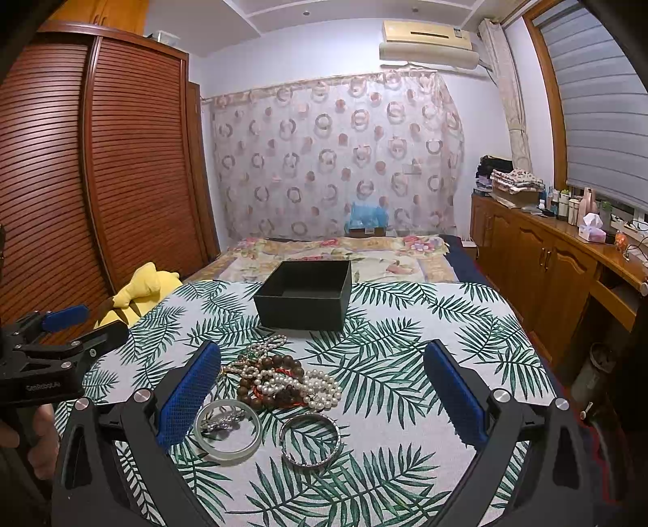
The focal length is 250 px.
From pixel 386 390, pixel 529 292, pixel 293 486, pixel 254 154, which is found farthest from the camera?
pixel 254 154

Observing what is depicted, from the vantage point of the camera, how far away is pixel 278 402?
0.24m

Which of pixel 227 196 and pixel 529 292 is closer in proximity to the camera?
pixel 529 292

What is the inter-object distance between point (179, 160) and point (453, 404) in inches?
61.64

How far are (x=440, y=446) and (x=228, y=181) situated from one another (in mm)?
2541

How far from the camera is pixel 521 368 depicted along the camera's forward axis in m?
0.22

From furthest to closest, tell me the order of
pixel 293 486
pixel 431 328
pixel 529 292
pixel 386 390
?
pixel 529 292
pixel 431 328
pixel 386 390
pixel 293 486

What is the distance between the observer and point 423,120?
172.5 centimetres

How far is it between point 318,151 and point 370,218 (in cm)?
75.4

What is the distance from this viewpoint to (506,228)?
139.0cm

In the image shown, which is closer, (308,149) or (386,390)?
(386,390)

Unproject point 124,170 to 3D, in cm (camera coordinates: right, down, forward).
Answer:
(-89.2, -46.5, 78.8)

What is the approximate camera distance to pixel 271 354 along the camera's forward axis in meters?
0.32

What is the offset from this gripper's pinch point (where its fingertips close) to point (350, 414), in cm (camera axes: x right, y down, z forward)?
(2.8, 10.8, 9.7)

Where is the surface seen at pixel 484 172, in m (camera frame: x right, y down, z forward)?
(1.379, -0.863, 1.666)

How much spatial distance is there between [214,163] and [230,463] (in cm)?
256.9

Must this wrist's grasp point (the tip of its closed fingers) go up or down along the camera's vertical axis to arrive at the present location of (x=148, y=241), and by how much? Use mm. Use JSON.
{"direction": "up", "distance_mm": 196}

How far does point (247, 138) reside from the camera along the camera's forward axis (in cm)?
203.0

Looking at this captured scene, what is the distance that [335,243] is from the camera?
5.060 feet

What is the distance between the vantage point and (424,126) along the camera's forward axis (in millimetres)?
1749

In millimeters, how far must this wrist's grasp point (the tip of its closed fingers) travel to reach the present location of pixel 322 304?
204

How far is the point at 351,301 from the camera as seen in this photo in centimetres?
42.0

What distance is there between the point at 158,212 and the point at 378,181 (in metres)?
1.74

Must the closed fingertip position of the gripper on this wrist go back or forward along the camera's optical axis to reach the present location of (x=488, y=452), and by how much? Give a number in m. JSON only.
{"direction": "back", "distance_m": 0.089}

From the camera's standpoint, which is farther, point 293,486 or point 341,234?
point 341,234

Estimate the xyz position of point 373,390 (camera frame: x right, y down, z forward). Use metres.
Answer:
(0.056, 0.129, 0.251)

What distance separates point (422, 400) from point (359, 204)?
2.09 meters
